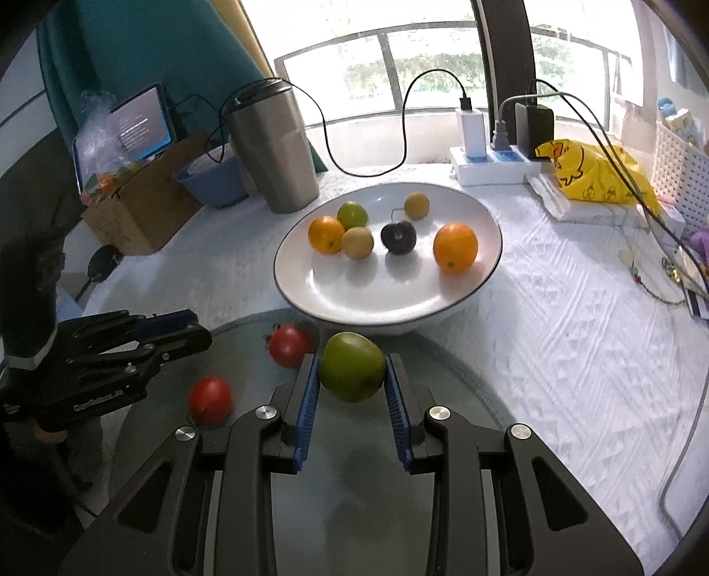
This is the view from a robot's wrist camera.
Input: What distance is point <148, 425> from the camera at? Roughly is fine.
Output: ~16 cm.
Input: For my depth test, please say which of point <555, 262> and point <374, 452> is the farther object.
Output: Point <555, 262>.
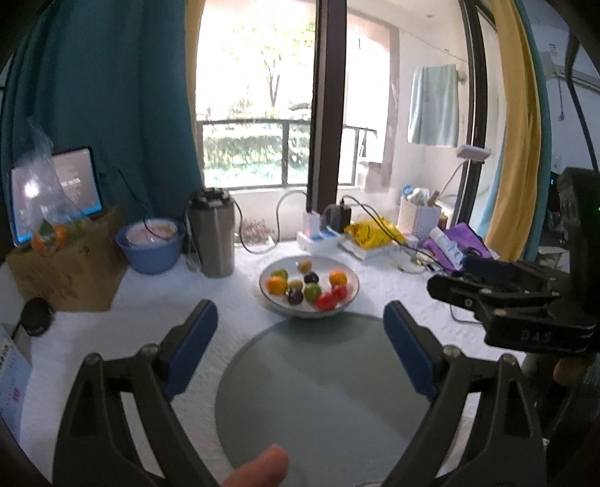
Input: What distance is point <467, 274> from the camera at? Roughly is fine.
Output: ~18 cm.
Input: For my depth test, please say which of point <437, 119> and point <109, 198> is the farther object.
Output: Point <437, 119>.
